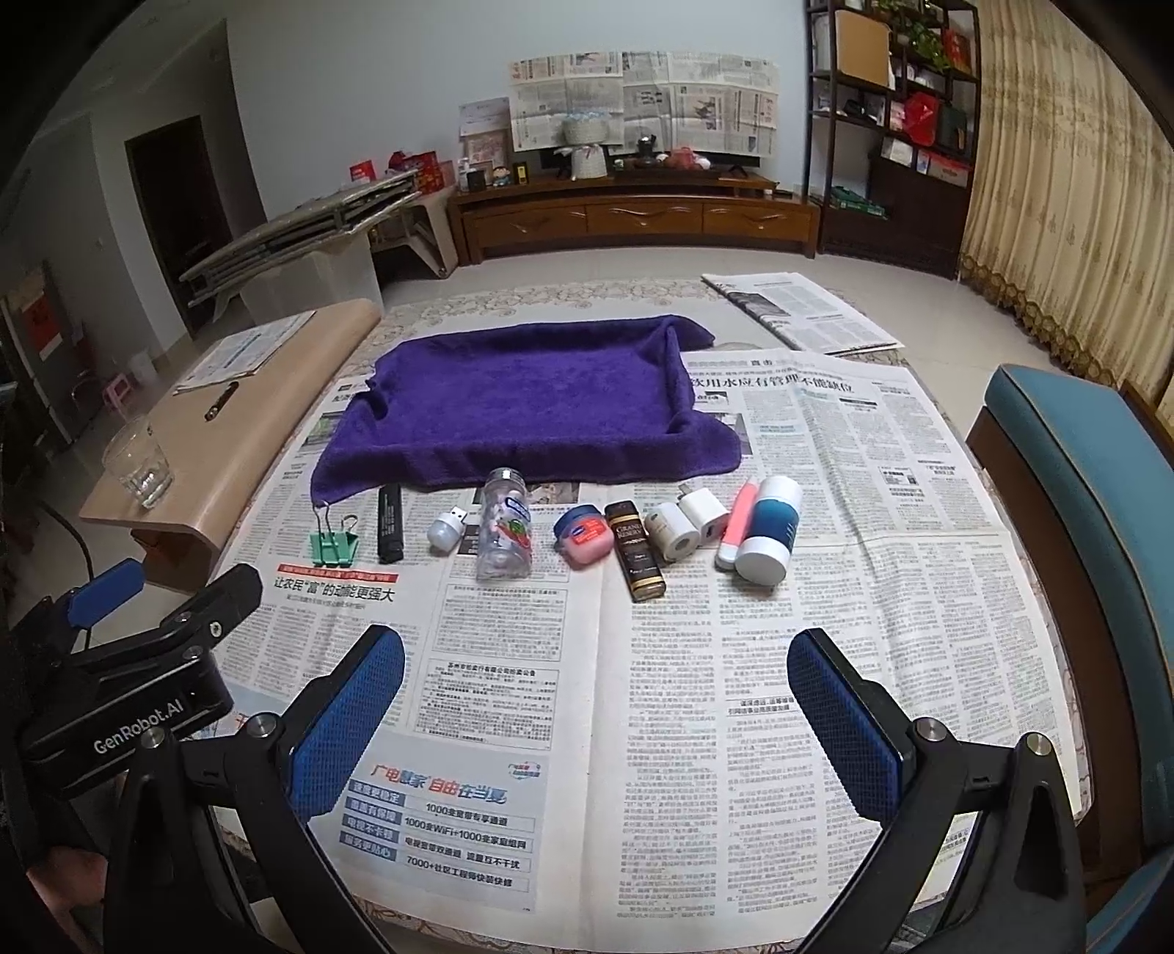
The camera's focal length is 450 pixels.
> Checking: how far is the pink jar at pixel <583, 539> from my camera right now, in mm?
307 mm
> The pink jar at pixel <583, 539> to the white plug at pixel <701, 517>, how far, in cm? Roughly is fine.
8 cm
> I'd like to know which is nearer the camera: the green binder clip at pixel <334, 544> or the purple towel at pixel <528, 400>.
the green binder clip
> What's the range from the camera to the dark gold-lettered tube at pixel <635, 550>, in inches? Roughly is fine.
12 in
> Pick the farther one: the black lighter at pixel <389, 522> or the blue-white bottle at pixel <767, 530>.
the black lighter
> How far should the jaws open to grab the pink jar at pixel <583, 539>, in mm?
40 mm
